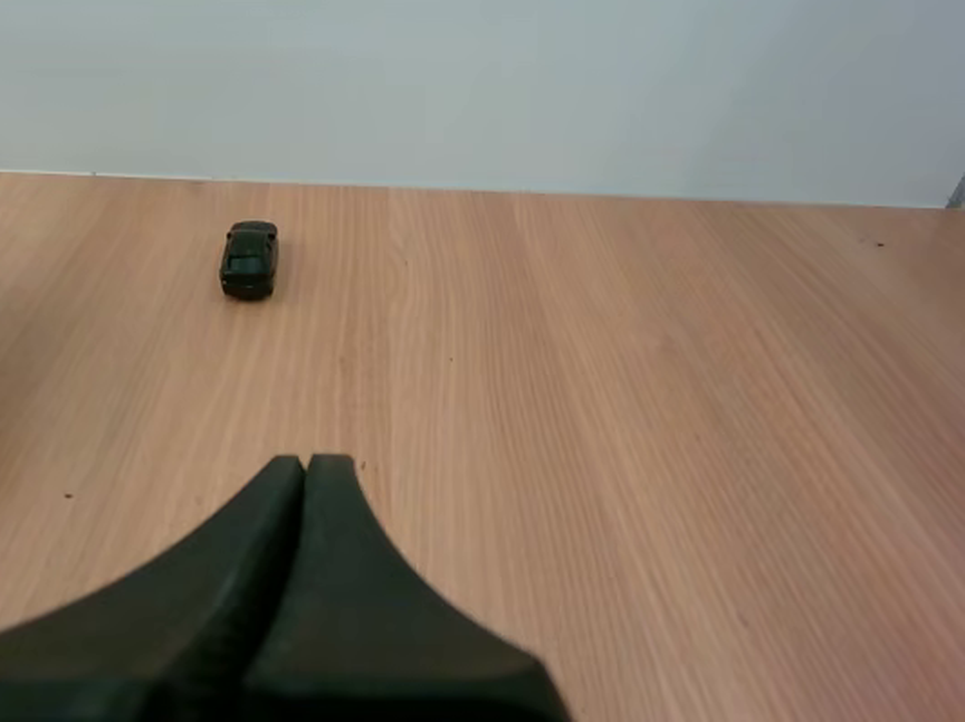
Quick one: is the small black car seen at (x=250, y=243) under 1 cm wide? no
